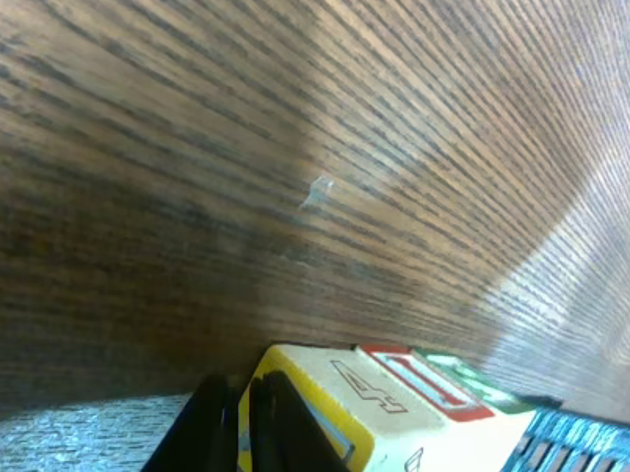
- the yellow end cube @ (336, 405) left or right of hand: right
